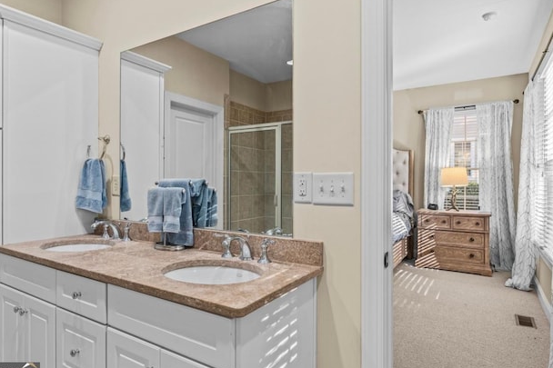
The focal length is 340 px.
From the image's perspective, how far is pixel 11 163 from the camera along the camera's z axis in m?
1.84

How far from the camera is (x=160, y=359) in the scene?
111cm

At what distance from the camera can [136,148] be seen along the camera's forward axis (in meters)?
2.06

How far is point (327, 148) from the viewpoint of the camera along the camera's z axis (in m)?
1.39

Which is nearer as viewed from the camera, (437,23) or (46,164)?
(46,164)

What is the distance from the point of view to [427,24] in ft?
10.3

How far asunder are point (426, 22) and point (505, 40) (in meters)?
1.10

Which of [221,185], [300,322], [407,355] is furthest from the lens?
[407,355]

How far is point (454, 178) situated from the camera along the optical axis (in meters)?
4.52

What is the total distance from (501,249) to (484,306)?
177cm

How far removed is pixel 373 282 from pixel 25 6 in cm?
276

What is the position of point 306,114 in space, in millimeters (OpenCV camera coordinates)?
(124, -291, 1441)

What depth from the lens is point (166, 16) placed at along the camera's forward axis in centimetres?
189

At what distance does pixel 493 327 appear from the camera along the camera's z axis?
9.01ft

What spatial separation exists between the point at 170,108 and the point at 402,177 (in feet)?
13.4

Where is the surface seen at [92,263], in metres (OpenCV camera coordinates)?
(-0.77, 0.34, 1.42)

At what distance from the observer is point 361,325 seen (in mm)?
1304

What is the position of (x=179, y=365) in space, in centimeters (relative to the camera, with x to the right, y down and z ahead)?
(-30, 57, 106)

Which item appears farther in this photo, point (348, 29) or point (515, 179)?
point (515, 179)

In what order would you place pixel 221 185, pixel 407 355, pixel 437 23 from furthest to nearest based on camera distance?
pixel 437 23
pixel 407 355
pixel 221 185

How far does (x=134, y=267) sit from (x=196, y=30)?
1.22 metres

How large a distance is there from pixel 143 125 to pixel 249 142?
77 cm

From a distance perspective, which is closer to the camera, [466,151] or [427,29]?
[427,29]
